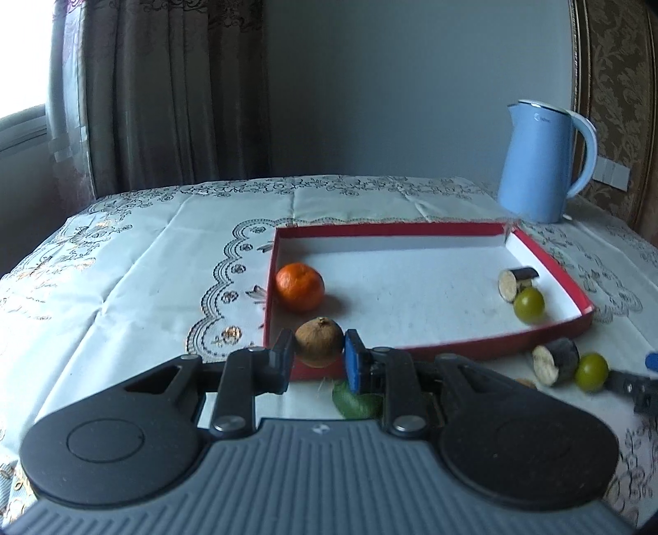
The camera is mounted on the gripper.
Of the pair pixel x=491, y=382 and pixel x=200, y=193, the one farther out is pixel x=200, y=193.
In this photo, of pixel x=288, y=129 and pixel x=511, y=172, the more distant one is pixel x=288, y=129.
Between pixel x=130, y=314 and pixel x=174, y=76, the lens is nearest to pixel x=130, y=314.
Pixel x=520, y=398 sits 6.0 centimetres from the camera.
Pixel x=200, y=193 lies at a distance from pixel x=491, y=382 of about 59.5 centimetres.
